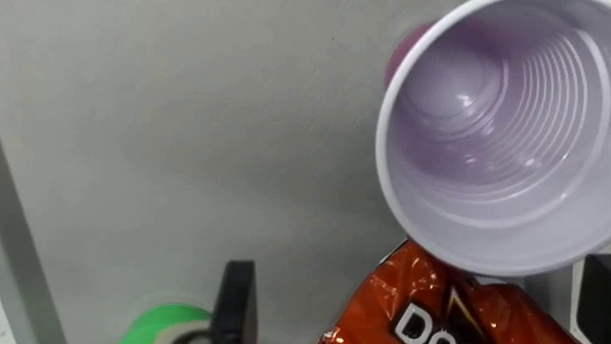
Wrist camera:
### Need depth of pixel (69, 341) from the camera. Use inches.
13.6 inches

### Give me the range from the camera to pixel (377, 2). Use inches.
11.3 inches

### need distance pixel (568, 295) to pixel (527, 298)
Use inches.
1.5 inches

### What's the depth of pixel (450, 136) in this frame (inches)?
11.5 inches

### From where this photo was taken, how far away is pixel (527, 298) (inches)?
11.8 inches

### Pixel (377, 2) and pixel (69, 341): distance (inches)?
10.0 inches

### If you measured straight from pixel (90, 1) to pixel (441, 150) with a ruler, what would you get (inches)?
7.1 inches

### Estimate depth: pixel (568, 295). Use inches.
12.7 inches

